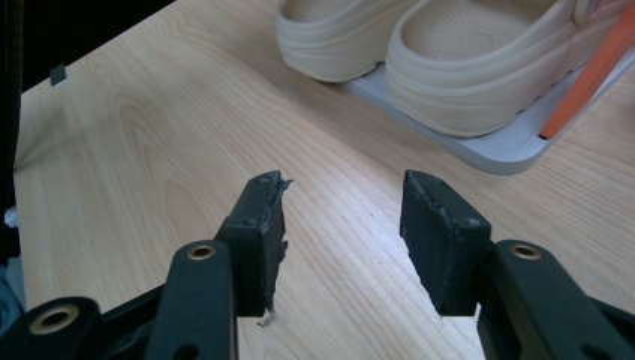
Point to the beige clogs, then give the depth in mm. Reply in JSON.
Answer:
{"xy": [451, 51], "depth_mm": 208}

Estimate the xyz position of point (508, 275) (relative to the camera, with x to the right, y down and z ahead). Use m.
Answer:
(0.038, 0.019, 0.063)

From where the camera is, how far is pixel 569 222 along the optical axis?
170mm

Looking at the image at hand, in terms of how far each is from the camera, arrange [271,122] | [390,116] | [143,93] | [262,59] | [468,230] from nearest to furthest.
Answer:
1. [468,230]
2. [390,116]
3. [271,122]
4. [262,59]
5. [143,93]

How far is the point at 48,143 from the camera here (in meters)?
0.345

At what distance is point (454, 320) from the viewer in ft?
0.521

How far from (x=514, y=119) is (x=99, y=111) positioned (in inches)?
15.44

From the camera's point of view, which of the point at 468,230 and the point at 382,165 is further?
the point at 382,165

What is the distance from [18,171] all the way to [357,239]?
35.7 centimetres

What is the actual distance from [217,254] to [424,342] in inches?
5.11

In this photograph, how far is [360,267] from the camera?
0.185 m

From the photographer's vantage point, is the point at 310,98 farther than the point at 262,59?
No

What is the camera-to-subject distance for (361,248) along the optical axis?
192 millimetres

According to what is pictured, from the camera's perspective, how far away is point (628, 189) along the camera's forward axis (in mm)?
173

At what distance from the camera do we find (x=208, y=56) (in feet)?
1.183

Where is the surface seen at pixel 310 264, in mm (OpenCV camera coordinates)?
(-3, 50, 194)

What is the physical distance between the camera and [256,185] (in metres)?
0.097

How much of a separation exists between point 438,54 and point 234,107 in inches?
7.00
